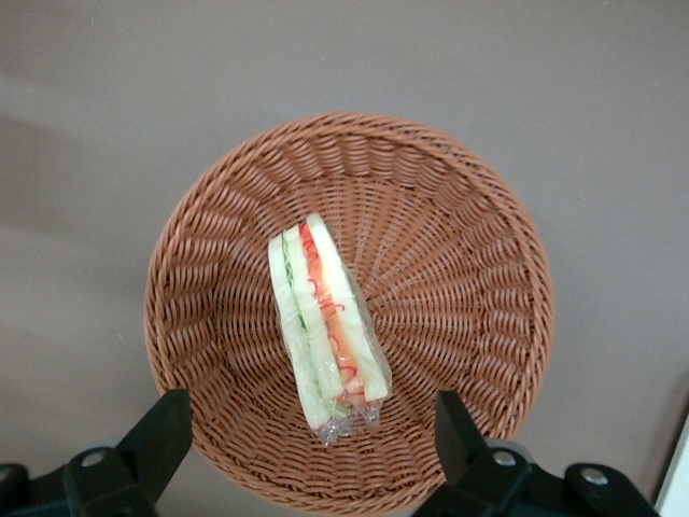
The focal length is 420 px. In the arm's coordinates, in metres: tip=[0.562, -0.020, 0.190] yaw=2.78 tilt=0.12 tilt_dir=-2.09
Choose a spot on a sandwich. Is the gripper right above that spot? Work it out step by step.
Sandwich: at (326, 323)
Where the gripper would land: (323, 349)
Error right in the image ≈ 0.002 m
Error up in the image ≈ 0.014 m
Image right, in the arm's axes = (cos(yaw), sin(yaw)) = (cos(2.78), sin(2.78)) = (-0.935, 0.354)
Image up, in the arm's axes = (-sin(yaw), cos(yaw)) = (-0.354, -0.935)
Move = error right × image right + error up × image up = 0.002 × (-0.935, 0.354) + 0.014 × (-0.354, -0.935) = (-0.007, -0.012) m
Goal = tip + move = (0.562, -0.020) + (-0.007, -0.012) = (0.555, -0.032) m
Distance to move = √((-0.007)² + (-0.012)²) = 0.014 m
Lined up (within 0.02 m)? 0.014 < 0.02, so yes
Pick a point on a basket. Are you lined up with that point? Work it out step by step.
Basket: at (474, 226)
Where the gripper would land: (323, 349)
Error right in the image ≈ 0.114 m
Error up in the image ≈ 0.073 m
Image right, in the arm's axes = (cos(yaw), sin(yaw)) = (cos(2.78), sin(2.78)) = (-0.935, 0.354)
Image up, in the arm's axes = (-sin(yaw), cos(yaw)) = (-0.354, -0.935)
Move = error right × image right + error up × image up = 0.114 × (-0.935, 0.354) + 0.073 × (-0.354, -0.935) = (-0.132, -0.028) m
Goal = tip + move = (0.562, -0.020) + (-0.132, -0.028) = (0.430, -0.048) m
Distance to move = √((-0.132)² + (-0.028)²) = 0.135 m
Lined up (within 0.02 m)? 0.135 ≥ 0.02, so no
